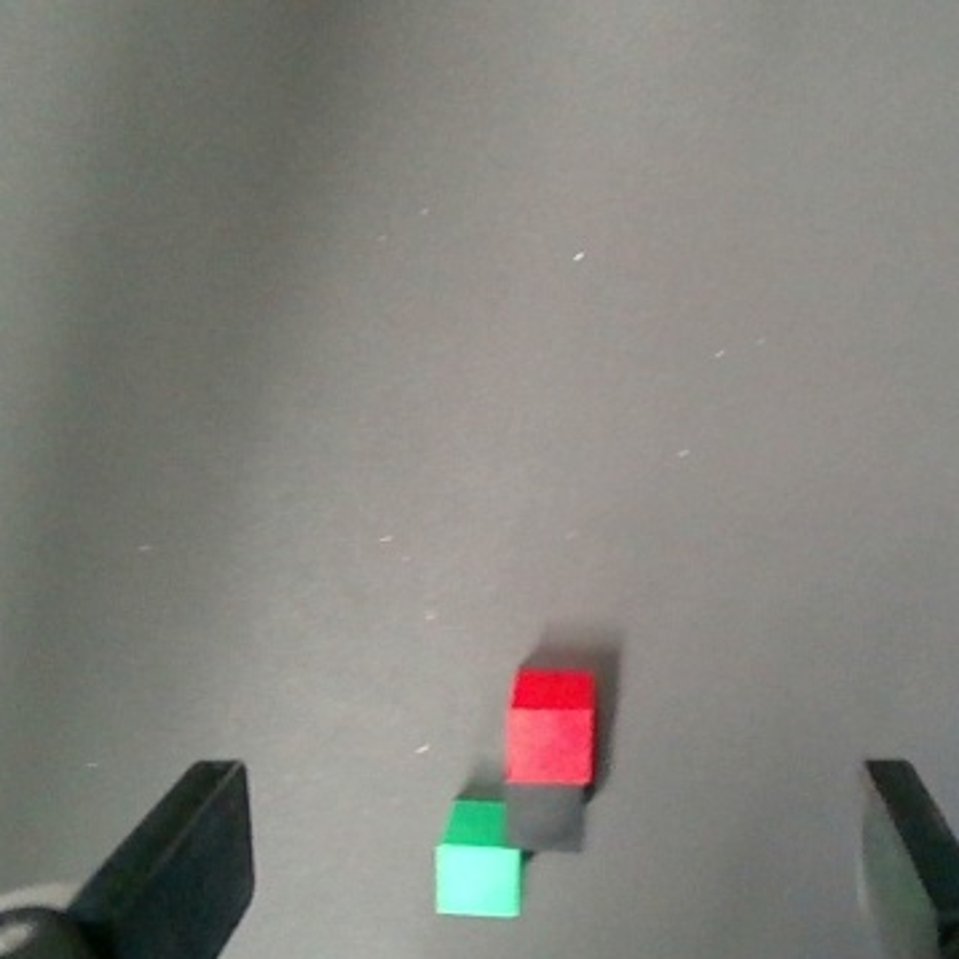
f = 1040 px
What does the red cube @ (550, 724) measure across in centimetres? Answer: 3.6 centimeters
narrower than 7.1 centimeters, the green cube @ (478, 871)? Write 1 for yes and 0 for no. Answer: 1
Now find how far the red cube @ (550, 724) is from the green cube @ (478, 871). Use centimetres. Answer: 8.2 centimeters
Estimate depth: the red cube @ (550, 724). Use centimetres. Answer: 43.4 centimeters
